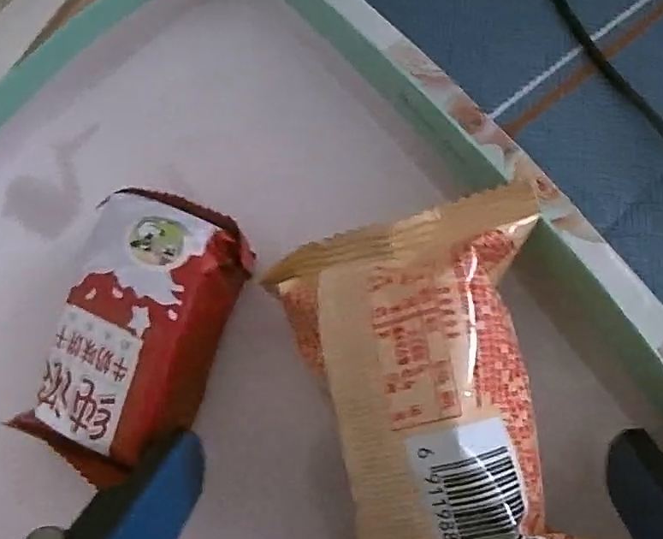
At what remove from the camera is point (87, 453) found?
4.60 inches

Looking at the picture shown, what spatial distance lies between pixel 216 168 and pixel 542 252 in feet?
0.33

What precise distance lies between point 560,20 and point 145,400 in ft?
0.56

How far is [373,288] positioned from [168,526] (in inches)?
2.51

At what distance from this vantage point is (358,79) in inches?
6.08

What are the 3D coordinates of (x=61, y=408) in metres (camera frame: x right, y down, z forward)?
(-0.070, 0.034, 0.119)

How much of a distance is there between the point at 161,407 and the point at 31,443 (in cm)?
7.0

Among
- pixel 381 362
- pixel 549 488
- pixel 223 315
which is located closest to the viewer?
pixel 381 362

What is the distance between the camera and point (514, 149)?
0.468 ft

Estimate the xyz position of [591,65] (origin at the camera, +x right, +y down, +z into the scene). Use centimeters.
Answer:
(8.2, -6.7, 14.6)

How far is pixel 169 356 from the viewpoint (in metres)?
0.12

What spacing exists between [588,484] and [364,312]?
0.07 m

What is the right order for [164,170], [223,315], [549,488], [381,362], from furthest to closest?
1. [164,170]
2. [223,315]
3. [549,488]
4. [381,362]

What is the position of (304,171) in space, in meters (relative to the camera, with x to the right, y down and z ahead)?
(-0.008, -0.028, 0.152)

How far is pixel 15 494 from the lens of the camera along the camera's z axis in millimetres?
143

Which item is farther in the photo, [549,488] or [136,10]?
[136,10]

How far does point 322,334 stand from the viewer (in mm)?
103

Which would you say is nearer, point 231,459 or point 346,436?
point 346,436

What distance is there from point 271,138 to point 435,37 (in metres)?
0.06

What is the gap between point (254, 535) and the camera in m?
0.13

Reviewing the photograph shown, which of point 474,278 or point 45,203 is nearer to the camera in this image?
point 474,278

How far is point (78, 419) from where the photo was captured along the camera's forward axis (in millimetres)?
117

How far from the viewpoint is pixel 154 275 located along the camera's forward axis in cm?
12.2
